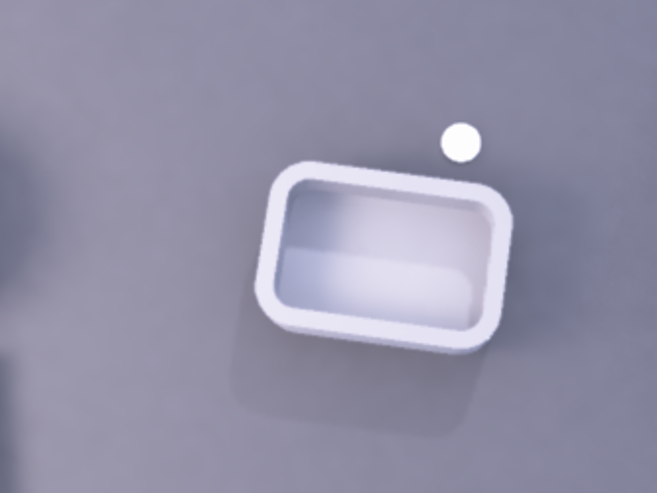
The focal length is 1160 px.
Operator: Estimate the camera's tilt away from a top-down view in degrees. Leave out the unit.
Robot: 11
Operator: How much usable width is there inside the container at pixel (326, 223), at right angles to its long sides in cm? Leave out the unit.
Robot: 6.0
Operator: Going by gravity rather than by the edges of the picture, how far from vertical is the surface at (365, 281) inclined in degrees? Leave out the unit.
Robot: 90
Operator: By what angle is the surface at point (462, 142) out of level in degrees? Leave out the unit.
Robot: 0
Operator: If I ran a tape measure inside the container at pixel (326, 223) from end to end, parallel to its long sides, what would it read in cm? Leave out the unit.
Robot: 9.6
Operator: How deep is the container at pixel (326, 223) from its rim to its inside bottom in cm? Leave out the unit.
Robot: 2.3
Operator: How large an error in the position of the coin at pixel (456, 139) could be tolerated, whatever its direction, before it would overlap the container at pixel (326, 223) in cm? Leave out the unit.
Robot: 1.7
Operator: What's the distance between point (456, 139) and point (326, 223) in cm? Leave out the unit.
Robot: 7.6
